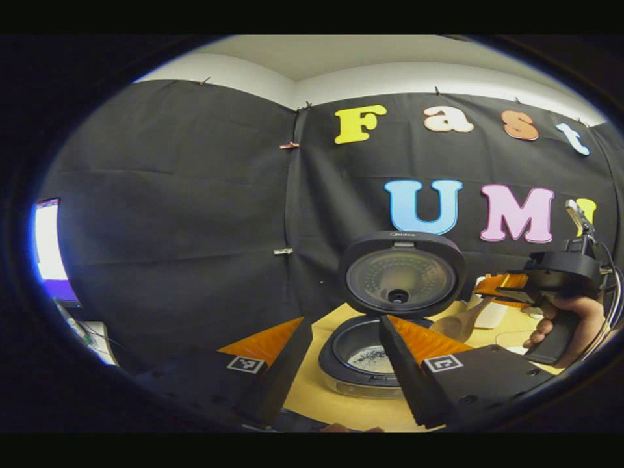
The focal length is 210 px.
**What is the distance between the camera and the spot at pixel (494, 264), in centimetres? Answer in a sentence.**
The distance from the camera to the spot at pixel (494, 264) is 62.8 cm.

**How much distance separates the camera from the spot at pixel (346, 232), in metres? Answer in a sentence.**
Along the camera's viewing axis, the spot at pixel (346, 232) is 1.000 m out.

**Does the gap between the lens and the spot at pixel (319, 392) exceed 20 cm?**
Yes

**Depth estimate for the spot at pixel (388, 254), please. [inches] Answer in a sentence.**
The camera is separated from the spot at pixel (388, 254) by 13.0 in.

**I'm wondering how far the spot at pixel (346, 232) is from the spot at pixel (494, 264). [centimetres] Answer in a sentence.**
A string stretched from the spot at pixel (494, 264) to the spot at pixel (346, 232) would measure 73.4 cm.

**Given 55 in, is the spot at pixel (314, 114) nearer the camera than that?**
Yes

